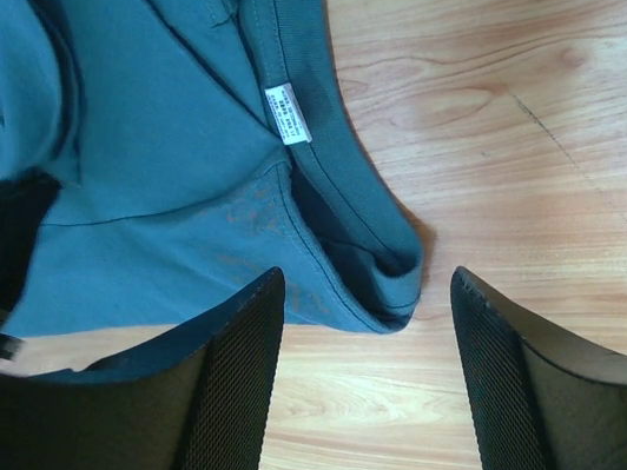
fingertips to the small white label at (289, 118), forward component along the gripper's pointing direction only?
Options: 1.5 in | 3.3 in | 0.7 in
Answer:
3.3 in
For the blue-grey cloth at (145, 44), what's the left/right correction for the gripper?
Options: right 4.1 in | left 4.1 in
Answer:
left 4.1 in
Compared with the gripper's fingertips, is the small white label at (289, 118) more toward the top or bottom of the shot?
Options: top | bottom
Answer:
top
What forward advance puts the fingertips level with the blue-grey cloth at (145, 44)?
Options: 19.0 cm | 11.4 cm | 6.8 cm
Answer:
11.4 cm
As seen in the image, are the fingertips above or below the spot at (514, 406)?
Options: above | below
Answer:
above
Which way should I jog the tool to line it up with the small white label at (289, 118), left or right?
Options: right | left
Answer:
left
